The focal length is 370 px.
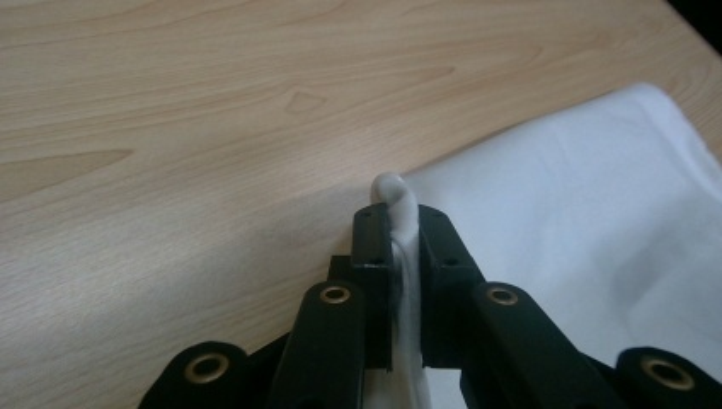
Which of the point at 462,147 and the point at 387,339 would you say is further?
the point at 462,147

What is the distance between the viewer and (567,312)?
0.163m

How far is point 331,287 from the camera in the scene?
2.86 inches

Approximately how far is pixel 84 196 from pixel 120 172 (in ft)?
0.043

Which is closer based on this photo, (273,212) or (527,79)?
(273,212)

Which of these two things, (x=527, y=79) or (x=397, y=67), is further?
(x=527, y=79)

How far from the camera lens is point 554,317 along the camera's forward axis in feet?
0.521

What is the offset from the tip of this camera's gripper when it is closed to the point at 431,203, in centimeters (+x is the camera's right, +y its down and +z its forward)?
(2.1, -0.8, 4.9)

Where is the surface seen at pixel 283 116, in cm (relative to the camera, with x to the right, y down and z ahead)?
(-3.4, -3.9, 16.2)

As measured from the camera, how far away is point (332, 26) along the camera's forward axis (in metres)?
0.201

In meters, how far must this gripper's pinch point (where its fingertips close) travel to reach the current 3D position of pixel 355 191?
0.047

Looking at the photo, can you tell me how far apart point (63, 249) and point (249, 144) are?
0.232 ft

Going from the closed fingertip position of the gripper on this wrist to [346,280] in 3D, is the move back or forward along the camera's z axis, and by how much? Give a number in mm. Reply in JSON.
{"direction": "back", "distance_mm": 34}

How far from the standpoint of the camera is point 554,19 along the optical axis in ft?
0.984

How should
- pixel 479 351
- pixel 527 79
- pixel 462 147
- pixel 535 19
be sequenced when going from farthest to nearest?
pixel 535 19
pixel 527 79
pixel 462 147
pixel 479 351

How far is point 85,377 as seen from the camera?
0.328ft

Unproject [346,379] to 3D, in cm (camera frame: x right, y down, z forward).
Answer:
(-0.2, 2.4, 5.2)

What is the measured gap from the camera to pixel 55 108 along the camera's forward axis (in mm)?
130

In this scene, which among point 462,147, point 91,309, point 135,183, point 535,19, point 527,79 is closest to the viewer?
point 91,309

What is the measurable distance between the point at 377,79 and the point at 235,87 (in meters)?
0.073

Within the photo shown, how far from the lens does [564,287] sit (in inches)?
6.65

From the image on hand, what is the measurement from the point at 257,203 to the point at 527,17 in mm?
264

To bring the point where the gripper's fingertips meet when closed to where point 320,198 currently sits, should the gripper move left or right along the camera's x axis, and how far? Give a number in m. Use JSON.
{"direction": "left", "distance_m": 0.026}

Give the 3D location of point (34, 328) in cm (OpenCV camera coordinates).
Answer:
(-9.0, 3.4, 10.1)

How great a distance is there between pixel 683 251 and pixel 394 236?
0.205 meters

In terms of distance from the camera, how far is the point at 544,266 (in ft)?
0.557
